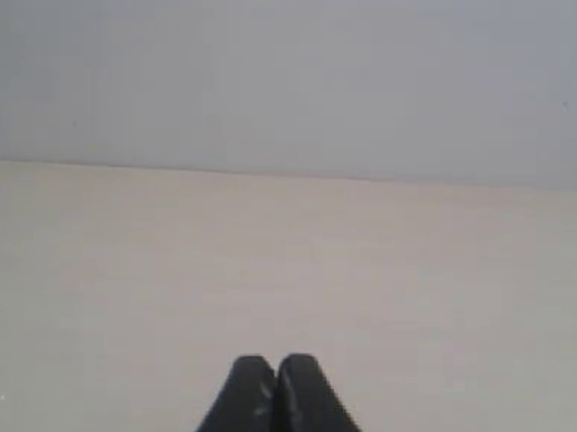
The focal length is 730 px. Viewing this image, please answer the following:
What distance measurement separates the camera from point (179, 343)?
485 millimetres

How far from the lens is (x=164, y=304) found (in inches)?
20.69

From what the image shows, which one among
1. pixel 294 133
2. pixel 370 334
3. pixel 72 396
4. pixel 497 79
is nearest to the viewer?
pixel 72 396

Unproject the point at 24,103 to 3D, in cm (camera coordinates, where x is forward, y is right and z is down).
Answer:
(73.5, -26.5, -11.3)

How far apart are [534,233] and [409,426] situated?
25.4 cm

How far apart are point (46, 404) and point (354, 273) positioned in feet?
0.778

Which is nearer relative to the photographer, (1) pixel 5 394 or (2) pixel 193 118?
(1) pixel 5 394

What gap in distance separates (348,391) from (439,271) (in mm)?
152

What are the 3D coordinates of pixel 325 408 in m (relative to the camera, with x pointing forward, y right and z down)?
(0.097, 0.005, 0.025)

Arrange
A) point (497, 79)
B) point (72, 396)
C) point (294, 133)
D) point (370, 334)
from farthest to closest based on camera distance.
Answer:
1. point (294, 133)
2. point (497, 79)
3. point (370, 334)
4. point (72, 396)

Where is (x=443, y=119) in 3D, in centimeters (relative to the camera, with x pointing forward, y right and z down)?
(65.3, 13.7, -8.5)

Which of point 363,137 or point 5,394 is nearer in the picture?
point 5,394

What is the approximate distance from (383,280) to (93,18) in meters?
0.364

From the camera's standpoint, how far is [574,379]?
0.449 metres

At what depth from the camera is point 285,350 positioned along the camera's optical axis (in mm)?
475

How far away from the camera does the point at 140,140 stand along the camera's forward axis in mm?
727

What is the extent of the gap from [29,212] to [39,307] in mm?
161

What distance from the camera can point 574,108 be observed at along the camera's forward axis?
62.5cm

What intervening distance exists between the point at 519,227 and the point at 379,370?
8.87 inches

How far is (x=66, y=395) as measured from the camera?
0.444 meters

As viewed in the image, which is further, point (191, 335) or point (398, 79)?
point (398, 79)

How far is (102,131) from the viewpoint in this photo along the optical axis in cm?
73.2

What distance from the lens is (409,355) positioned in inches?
18.51
